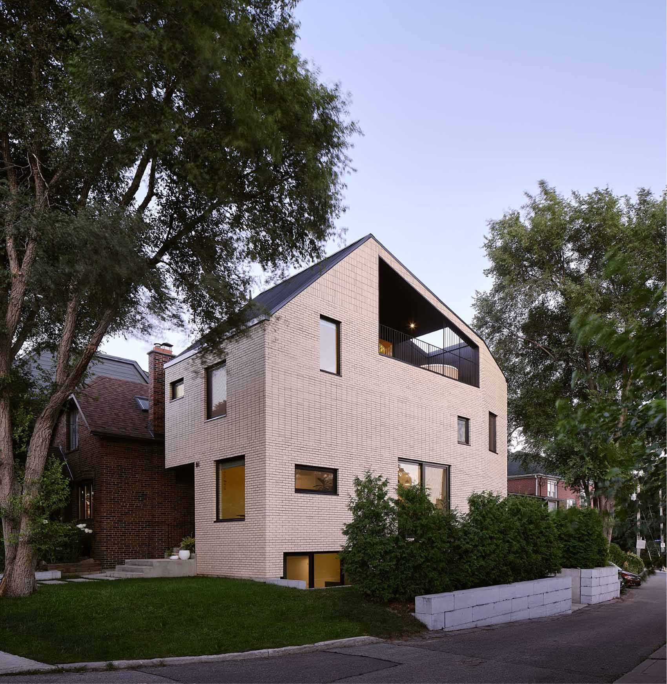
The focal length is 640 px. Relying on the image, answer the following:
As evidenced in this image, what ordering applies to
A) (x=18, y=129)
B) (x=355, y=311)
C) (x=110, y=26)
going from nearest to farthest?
(x=110, y=26) < (x=18, y=129) < (x=355, y=311)

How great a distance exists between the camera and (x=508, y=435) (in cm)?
3322

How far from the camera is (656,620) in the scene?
595 inches

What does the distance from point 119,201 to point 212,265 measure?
7.86 ft

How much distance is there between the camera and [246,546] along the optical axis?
16.0 meters

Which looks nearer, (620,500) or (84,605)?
(620,500)

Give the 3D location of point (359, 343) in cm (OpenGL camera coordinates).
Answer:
(79, -5, -1891)

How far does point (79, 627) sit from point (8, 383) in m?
5.26

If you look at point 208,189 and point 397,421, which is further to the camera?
point 397,421

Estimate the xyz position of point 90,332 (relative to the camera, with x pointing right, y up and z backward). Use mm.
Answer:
(-5736, 231, -15047)

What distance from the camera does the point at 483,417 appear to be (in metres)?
24.0

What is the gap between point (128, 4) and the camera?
10992 millimetres

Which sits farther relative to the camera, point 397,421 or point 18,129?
point 397,421

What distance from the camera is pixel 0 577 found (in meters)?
15.7

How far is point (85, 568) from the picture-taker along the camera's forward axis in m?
19.1

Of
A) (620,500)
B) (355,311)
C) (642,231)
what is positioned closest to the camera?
(620,500)

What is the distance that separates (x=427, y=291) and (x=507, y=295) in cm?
913

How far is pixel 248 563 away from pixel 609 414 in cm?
1281

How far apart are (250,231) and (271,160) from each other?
6.25 feet

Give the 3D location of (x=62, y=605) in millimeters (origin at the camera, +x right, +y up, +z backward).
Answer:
(-4787, -4658, -11281)

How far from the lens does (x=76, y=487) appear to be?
22.4 m

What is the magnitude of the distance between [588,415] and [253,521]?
12.4m

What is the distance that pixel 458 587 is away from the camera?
13156 mm
